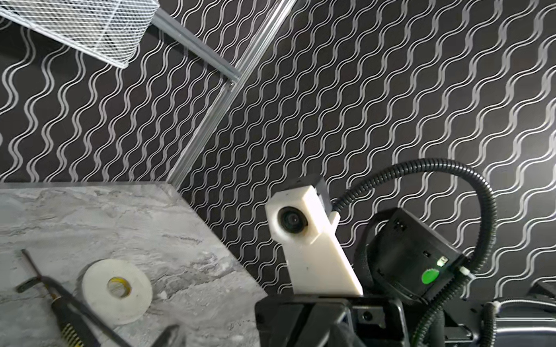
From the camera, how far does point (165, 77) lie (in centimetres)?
64.3

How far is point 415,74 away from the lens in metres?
0.643

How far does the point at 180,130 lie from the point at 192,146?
8.7 cm

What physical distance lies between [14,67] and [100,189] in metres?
0.289

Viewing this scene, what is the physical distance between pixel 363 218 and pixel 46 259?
0.652m

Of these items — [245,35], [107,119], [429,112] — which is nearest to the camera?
[107,119]

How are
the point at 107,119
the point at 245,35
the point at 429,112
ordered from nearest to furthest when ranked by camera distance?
the point at 107,119 < the point at 429,112 < the point at 245,35

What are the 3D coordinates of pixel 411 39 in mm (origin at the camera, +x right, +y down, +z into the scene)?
(304, -289, 647)

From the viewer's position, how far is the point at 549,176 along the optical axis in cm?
54.7

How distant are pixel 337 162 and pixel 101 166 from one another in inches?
23.73

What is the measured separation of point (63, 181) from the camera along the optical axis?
58.2cm

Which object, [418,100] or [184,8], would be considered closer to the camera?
[184,8]

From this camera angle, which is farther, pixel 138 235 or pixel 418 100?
pixel 418 100

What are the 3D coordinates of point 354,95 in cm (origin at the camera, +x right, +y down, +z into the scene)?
(19.0, -18.4, 70.1)

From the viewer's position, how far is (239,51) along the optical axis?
0.779 meters

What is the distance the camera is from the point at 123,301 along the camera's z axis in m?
0.429

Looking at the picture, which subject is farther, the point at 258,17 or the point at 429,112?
the point at 258,17

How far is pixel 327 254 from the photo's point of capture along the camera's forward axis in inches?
6.92

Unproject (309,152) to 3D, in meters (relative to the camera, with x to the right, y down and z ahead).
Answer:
(0.083, -0.054, 0.748)

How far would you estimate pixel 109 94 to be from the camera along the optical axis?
1.819 feet

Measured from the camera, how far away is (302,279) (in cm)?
18.6

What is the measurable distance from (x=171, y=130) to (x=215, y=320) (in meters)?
0.502

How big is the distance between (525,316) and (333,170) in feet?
1.558
